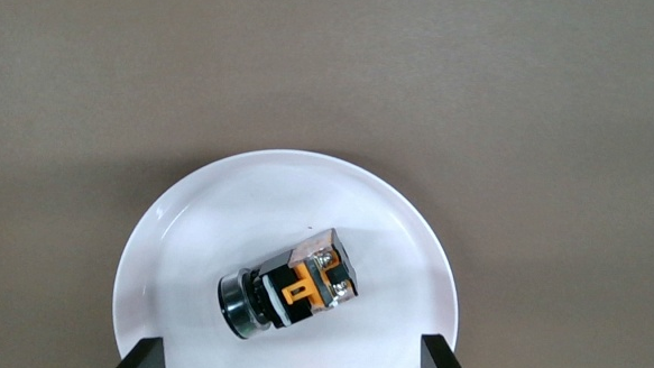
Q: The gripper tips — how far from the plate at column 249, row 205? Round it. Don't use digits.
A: nine centimetres
